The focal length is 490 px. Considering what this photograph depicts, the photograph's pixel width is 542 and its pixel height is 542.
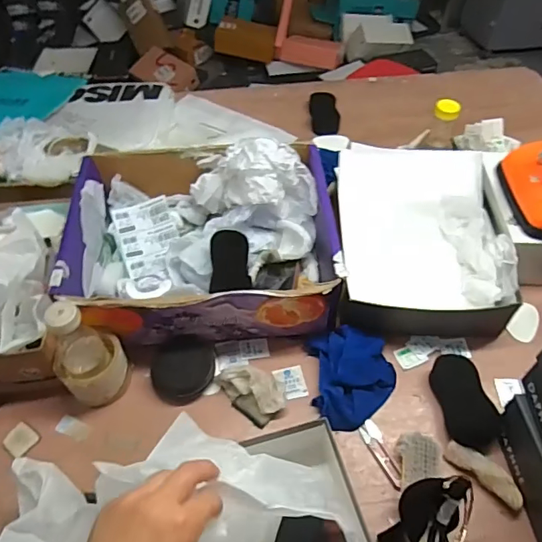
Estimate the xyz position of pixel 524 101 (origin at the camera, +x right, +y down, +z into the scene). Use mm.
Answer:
(569, -380, 1095)

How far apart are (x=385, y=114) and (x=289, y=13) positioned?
152.7 cm

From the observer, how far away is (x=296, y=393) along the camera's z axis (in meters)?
0.725

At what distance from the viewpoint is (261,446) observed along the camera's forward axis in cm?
65.1

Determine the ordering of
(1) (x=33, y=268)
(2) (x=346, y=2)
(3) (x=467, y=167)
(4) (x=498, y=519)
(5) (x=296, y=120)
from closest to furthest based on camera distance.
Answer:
(4) (x=498, y=519) → (1) (x=33, y=268) → (3) (x=467, y=167) → (5) (x=296, y=120) → (2) (x=346, y=2)

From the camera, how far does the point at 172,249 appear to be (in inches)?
31.41

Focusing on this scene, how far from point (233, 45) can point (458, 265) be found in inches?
81.43

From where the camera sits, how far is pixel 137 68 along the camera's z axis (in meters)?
2.412

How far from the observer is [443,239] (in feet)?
2.700

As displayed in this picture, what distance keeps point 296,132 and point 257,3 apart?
1876 mm

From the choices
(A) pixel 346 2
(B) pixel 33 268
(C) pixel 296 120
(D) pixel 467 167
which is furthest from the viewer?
(A) pixel 346 2

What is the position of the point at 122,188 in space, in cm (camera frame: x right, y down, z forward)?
(-26.6, -14.8, 87.7)

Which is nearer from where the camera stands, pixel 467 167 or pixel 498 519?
pixel 498 519

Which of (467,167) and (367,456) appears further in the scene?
(467,167)

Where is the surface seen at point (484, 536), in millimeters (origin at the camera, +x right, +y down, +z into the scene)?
(266, 331, 610)

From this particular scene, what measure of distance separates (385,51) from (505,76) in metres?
1.272

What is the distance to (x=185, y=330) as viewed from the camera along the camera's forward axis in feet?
2.436

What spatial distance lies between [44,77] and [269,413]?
108.9cm

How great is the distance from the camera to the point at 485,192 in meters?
0.837

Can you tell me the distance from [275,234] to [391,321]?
24.0 cm

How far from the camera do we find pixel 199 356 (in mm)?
718

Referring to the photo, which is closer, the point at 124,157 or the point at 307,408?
the point at 307,408

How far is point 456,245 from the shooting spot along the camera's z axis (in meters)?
0.808
